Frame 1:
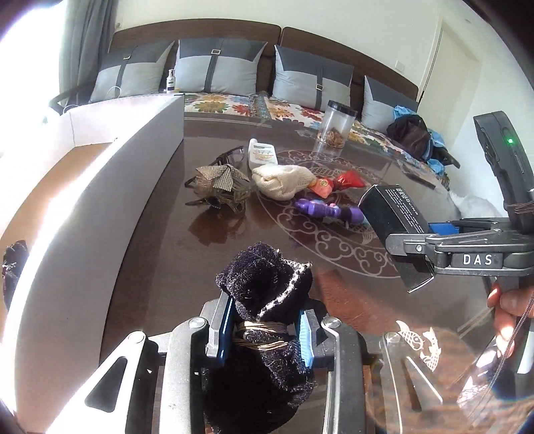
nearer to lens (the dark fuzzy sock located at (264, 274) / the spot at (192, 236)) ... The dark fuzzy sock located at (264, 274)
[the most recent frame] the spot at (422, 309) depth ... 204 millimetres
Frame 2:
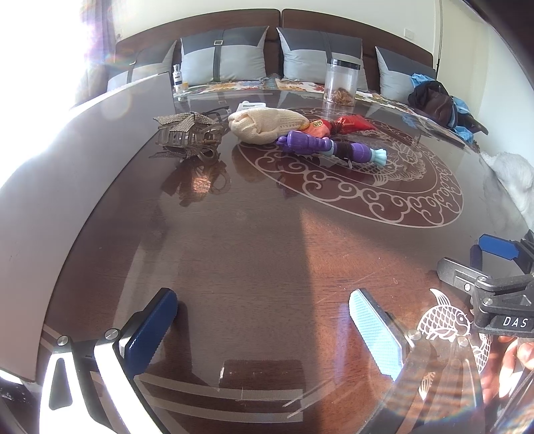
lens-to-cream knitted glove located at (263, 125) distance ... 201 millimetres
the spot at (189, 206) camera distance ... 165 millimetres
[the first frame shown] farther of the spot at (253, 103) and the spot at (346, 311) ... The spot at (253, 103)
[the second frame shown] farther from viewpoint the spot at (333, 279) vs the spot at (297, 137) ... The spot at (297, 137)
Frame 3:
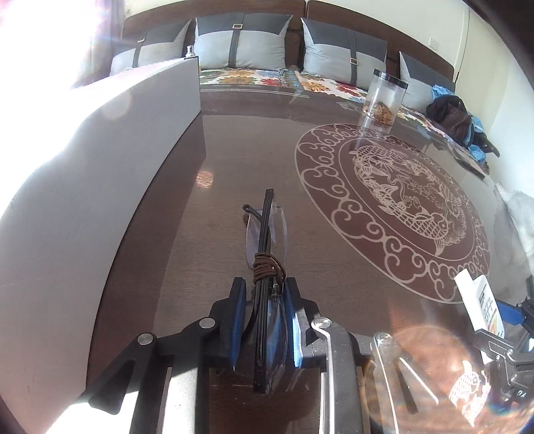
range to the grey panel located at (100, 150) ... 97 millimetres
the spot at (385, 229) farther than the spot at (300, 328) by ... 91 millimetres
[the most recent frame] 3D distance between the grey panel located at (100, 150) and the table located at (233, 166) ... 133 millimetres
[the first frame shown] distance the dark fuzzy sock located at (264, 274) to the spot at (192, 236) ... 136 millimetres
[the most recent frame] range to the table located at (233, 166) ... 204 millimetres
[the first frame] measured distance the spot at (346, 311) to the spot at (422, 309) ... 134 millimetres
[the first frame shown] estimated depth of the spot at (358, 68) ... 1028 millimetres
